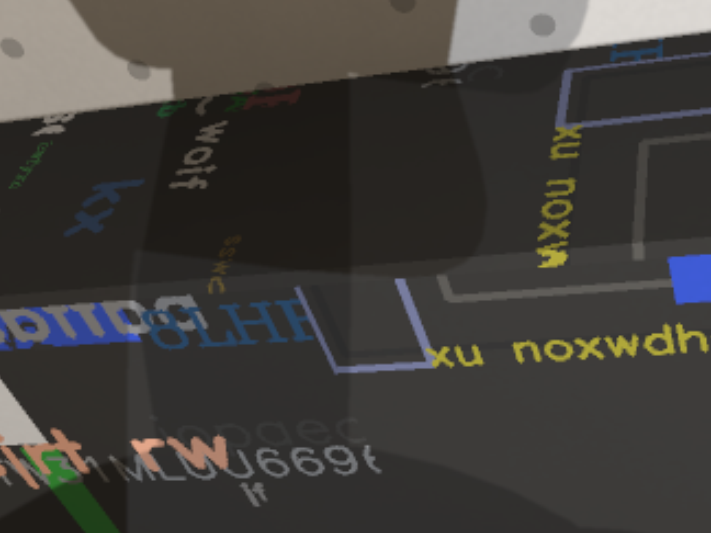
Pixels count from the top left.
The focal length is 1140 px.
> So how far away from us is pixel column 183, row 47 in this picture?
~10 centimetres
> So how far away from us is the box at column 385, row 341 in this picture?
~9 centimetres
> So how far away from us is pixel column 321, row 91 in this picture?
~10 centimetres
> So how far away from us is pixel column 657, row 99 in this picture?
~9 centimetres
